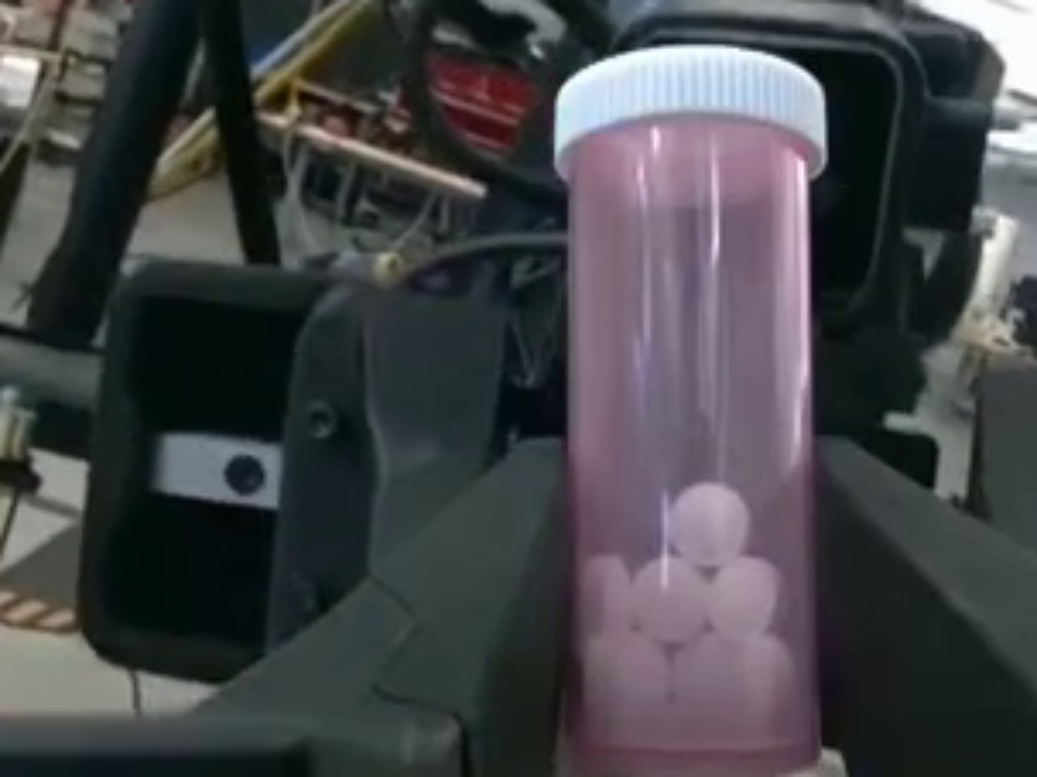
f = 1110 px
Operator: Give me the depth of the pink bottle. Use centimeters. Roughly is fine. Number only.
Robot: 9
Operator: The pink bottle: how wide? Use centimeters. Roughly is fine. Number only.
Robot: 2
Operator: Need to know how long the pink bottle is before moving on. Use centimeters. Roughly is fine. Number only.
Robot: 6
